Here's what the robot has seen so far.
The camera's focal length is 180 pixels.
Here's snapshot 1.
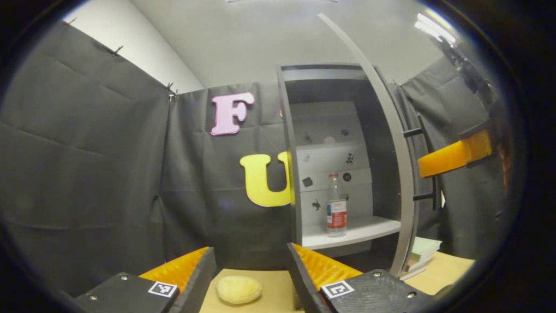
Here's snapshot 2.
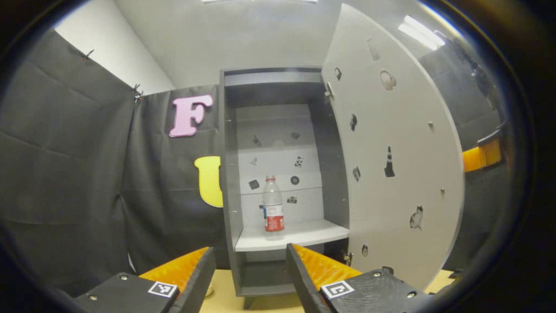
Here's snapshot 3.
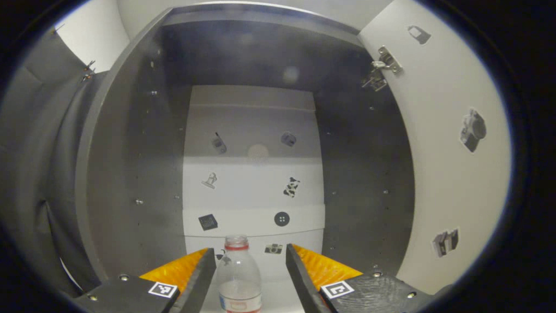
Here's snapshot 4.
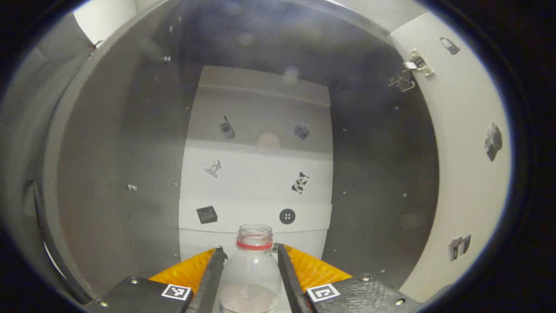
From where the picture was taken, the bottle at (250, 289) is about 3.6 inches away.
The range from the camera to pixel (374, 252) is 9.9 inches.
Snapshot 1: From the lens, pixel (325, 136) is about 31.7 inches away.
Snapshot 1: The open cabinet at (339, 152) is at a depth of 30.8 inches.
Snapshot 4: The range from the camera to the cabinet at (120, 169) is 3.9 inches.
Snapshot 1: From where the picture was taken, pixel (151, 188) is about 32.0 inches away.
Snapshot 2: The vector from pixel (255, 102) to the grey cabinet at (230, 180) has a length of 18.6 inches.
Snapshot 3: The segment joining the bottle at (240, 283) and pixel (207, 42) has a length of 17.9 inches.
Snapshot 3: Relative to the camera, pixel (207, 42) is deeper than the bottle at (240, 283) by 3.5 inches.
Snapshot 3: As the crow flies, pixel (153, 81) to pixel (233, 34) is 7.0 inches.
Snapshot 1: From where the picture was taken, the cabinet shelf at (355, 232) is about 20.6 inches away.
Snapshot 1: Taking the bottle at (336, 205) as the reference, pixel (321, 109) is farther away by 12.6 inches.
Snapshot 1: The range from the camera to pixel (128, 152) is 27.3 inches.
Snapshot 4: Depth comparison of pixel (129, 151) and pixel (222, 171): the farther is pixel (222, 171).
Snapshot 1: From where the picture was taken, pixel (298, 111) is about 33.2 inches away.
